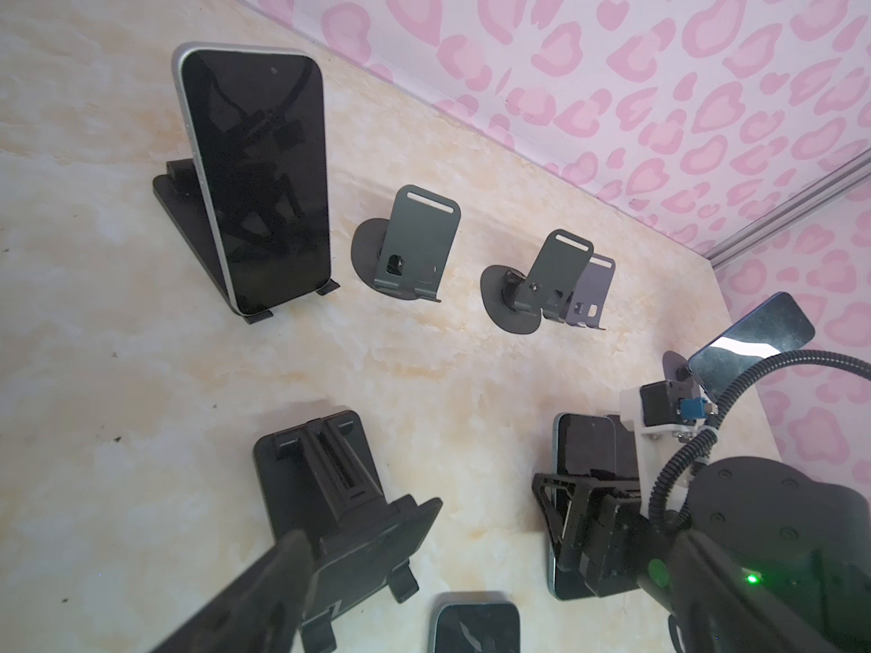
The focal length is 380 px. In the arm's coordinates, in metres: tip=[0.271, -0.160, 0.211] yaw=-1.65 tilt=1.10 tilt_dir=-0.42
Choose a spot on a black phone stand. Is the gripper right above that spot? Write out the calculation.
Black phone stand: pixel (569, 273)
Where the gripper would land: (352, 566)
Offset right in the image: about 0.174 m
Offset up in the image: about 0.238 m
Image right, in the arm's axes = (cos(yaw), sin(yaw)) = (cos(-1.65), sin(-1.65)) = (-0.079, -0.997)
Image up, in the arm's axes = (-sin(yaw), cos(yaw)) = (0.997, -0.079)
Move = offset right * image right + offset up * image up = 0.174 * (-0.079, -0.997) + 0.238 * (0.997, -0.079) = (0.224, -0.192) m
New position = tip + move = (0.271, -0.160) + (0.224, -0.192) = (0.495, -0.352) m
Length of the move = sqrt(0.224^2 + (-0.192)^2) = 0.295 m
Lined up (within 0.02 m)? 0.295 >= 0.02, so no
